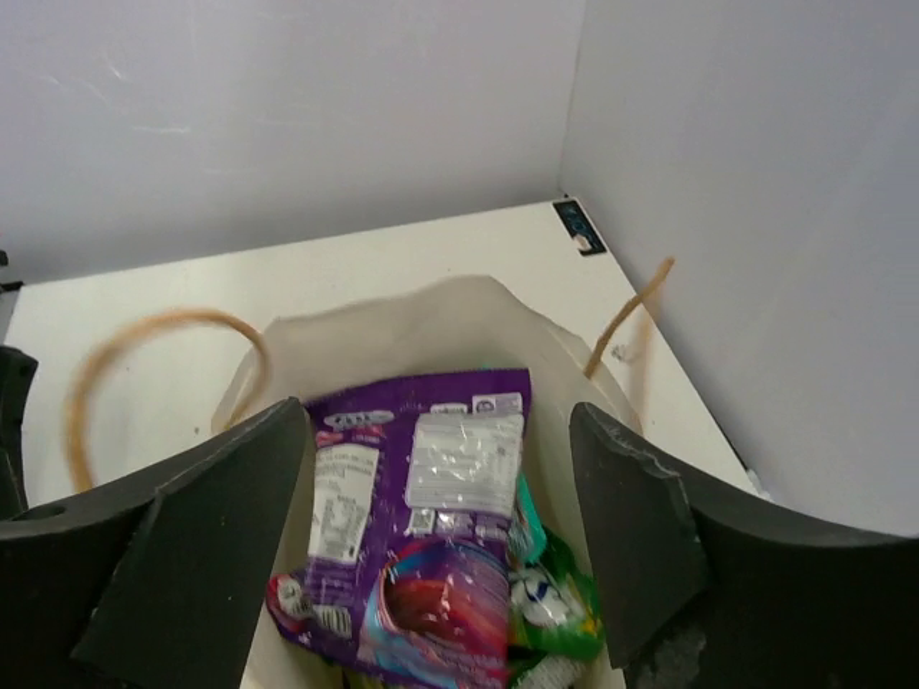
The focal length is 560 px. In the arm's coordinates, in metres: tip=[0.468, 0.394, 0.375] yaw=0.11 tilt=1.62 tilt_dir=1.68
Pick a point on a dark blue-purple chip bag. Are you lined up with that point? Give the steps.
Dark blue-purple chip bag: at (399, 594)
Where the gripper would land if lowered vertically: (435, 596)
Offset right in the image ≈ -0.016 m
Offset up in the image ≈ 0.002 m
Image right, in the arm's axes = (cos(yaw), sin(yaw)) = (cos(0.11), sin(0.11)) = (0.994, 0.110)
Image up, in the arm's axes = (-sin(yaw), cos(yaw)) = (-0.110, 0.994)
Move = offset right × image right + offset up × image up = -0.016 × (0.994, 0.110) + 0.002 × (-0.110, 0.994) = (-0.016, 0.000) m
Target = tip + move = (0.468, 0.394) + (-0.016, 0.000) = (0.452, 0.394) m
Distance to move = √((-0.016)² + 0.000²) = 0.016 m
Lined up (within 0.02 m)? 0.016 < 0.02, so yes
